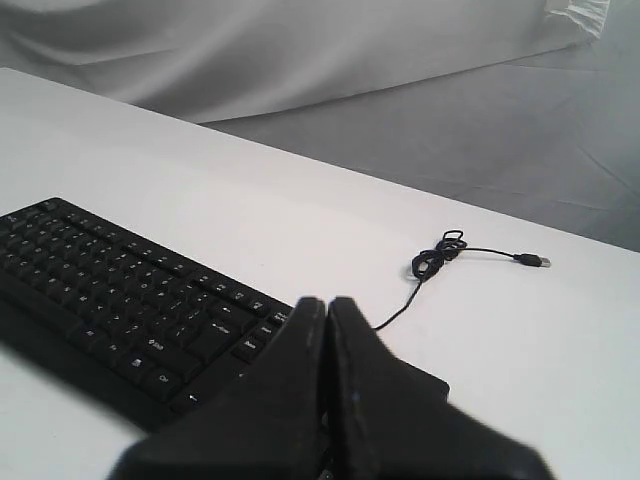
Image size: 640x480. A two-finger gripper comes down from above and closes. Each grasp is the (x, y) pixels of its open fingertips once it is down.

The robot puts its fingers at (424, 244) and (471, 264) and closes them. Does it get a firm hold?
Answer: Yes

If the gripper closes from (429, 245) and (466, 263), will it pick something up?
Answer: Yes

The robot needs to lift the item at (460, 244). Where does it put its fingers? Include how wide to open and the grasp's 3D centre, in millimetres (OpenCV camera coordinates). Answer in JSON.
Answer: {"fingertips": [[416, 253], [455, 271]], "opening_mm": 45, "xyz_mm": [118, 44, 505]}

